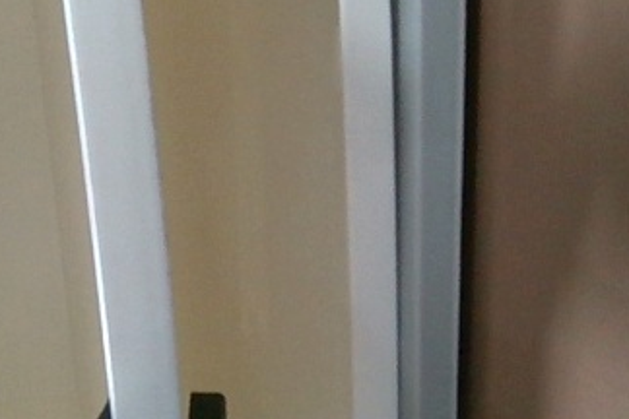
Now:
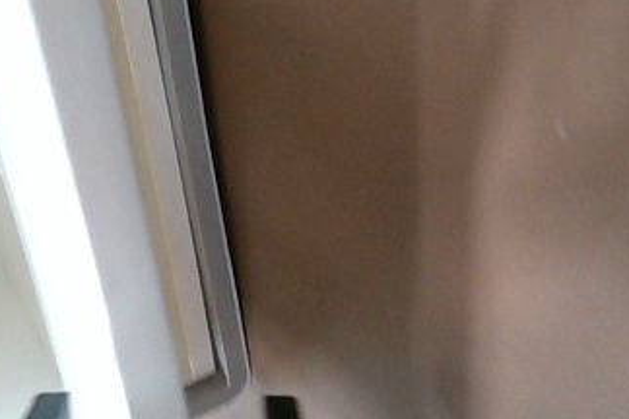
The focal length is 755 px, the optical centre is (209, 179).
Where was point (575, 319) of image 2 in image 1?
out of view
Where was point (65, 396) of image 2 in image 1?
moved
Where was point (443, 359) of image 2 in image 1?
out of view
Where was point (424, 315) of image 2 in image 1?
out of view
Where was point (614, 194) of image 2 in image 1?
out of view
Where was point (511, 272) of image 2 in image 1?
out of view
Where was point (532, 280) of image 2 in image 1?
out of view
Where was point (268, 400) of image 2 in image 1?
on the gripper
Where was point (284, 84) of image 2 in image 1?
out of view
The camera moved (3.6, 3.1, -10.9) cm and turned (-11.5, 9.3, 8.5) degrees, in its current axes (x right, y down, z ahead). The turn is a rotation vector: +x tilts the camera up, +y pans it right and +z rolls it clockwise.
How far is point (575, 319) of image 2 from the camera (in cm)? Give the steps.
Same point in image 1: out of view, so can't triangulate
Depth ≈ 16.1 cm
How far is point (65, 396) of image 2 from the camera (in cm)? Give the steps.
Same point in image 1: it moved, so can't triangulate
Depth ≈ 15.9 cm
